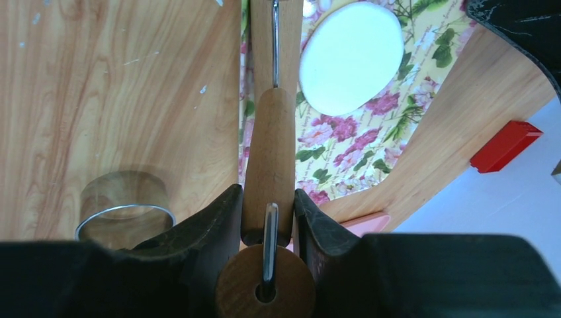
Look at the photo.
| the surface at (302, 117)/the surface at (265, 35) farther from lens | The surface at (302, 117) |
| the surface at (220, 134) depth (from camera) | 23.8 cm |
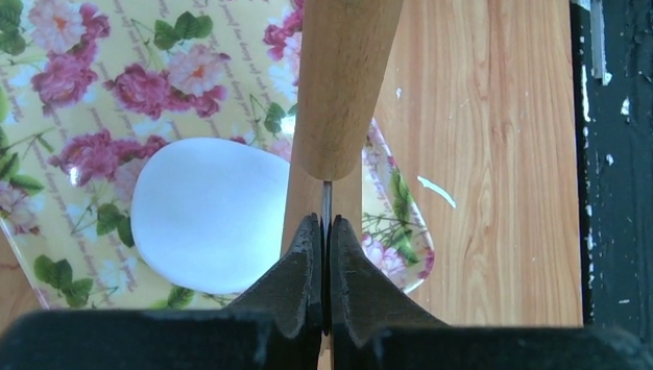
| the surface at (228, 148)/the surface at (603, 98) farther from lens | The surface at (603, 98) |
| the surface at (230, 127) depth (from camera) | 27.1 cm |
